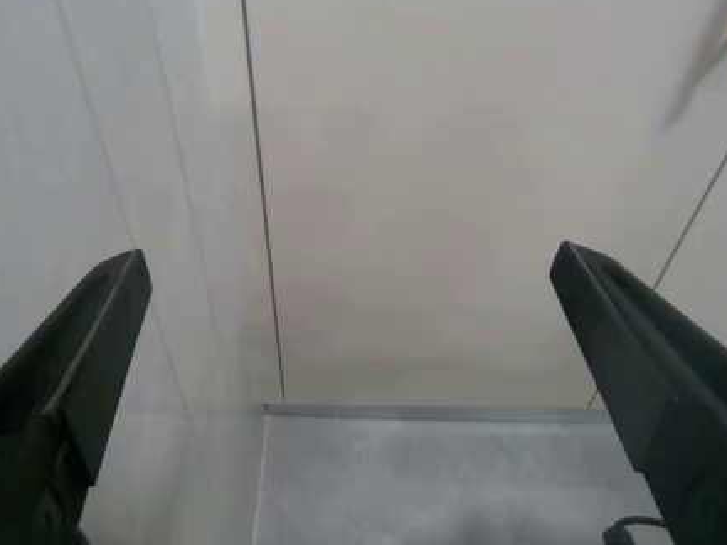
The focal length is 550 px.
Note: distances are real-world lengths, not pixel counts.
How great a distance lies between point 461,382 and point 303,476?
0.255 m

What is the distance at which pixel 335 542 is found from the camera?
68.5cm

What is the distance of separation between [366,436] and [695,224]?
487mm

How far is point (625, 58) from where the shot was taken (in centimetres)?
42.0

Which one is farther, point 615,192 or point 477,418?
point 477,418

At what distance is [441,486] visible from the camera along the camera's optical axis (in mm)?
753

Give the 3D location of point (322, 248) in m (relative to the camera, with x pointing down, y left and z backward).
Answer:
(-0.023, 0.041, -0.526)

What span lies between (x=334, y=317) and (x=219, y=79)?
271 millimetres

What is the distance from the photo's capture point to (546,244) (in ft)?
1.781

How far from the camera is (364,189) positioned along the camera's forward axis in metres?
0.484

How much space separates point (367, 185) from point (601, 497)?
56.6cm

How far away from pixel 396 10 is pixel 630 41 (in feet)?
0.558

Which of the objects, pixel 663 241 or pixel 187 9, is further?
pixel 663 241

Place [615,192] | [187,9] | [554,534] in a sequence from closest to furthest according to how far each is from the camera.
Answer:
1. [187,9]
2. [615,192]
3. [554,534]

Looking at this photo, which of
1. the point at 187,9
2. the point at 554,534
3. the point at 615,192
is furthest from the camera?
the point at 554,534

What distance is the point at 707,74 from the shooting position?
1.453 feet

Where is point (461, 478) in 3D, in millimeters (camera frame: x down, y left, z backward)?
(283, -133, -764)

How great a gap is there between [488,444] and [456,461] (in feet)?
0.188

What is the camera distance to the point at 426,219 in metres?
0.510

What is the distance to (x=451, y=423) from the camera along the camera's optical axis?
32.43 inches

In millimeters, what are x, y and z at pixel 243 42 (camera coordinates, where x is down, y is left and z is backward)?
(-163, 86, -390)

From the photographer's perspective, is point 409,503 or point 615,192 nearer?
point 615,192

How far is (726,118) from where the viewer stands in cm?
46.8
